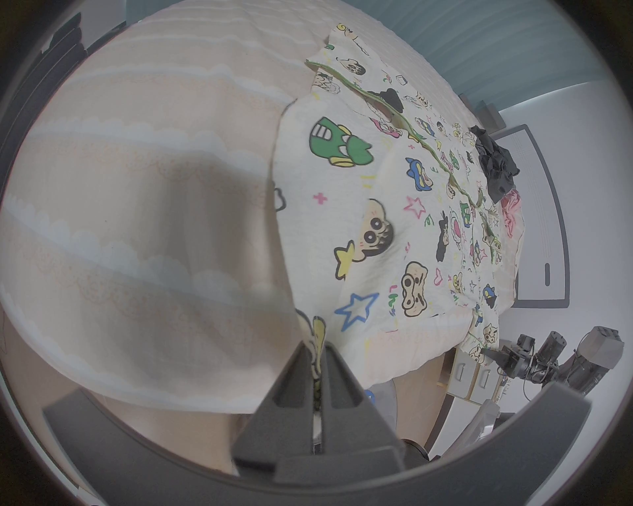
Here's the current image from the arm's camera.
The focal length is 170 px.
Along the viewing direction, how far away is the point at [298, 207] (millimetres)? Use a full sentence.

The picture puts the point at [298, 207] at a depth of 92 mm.

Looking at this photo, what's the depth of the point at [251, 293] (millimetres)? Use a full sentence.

In this image, the depth of the point at [251, 293] is roughly 89 mm.

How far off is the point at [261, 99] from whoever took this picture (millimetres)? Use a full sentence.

From where the picture was taken, the point at [261, 99] is about 103 mm away.

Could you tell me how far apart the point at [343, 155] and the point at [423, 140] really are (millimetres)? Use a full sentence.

Between the point at [343, 155] and the point at [423, 140], the distance is 157 mm.

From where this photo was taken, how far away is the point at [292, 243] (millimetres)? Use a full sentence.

The range from the camera to the point at [292, 243] is 91 mm.

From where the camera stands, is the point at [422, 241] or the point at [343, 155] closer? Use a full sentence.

Looking at the point at [422, 241] and the point at [343, 155], what sits nearer the lens is the point at [343, 155].

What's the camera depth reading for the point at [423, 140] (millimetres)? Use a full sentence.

The distance from the camera to the point at [423, 140] comes out to 175 mm.

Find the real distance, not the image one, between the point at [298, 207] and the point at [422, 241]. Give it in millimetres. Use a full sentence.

The Euclidean distance from the point at [298, 207] to the point at [422, 241] measures 126 mm.

